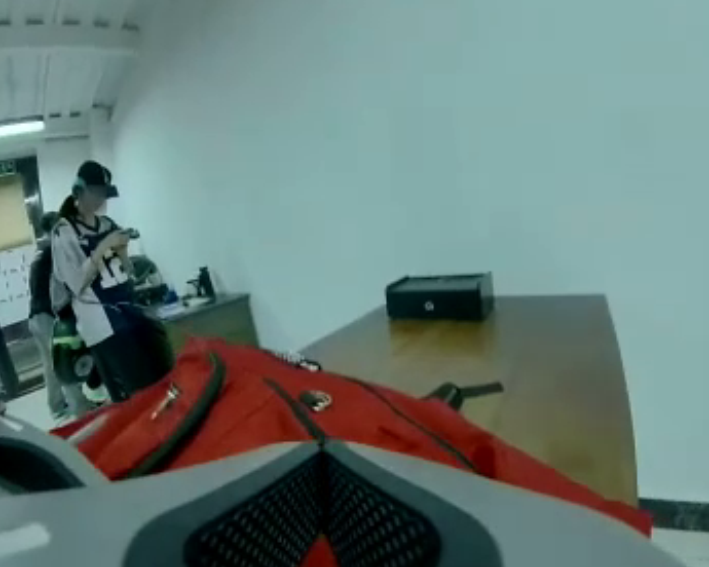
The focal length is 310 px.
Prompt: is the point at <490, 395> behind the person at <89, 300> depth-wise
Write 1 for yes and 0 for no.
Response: 0

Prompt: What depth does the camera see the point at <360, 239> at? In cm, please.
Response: Approx. 105.6 cm

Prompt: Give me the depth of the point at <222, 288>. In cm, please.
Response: Approx. 172.2 cm

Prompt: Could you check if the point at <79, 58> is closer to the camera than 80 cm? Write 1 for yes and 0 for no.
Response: 0

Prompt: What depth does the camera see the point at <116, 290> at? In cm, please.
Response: Approx. 129.1 cm

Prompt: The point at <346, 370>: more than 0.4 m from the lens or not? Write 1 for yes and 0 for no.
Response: 1

